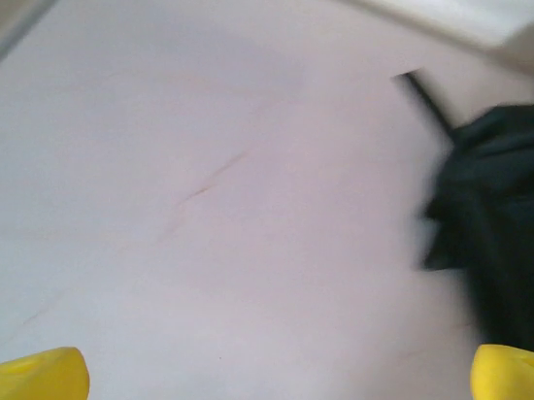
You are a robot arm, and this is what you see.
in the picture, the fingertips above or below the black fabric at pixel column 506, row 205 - below
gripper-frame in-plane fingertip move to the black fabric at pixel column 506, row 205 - 162 millimetres right, 37 millimetres down
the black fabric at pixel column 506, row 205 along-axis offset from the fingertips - 180 millimetres
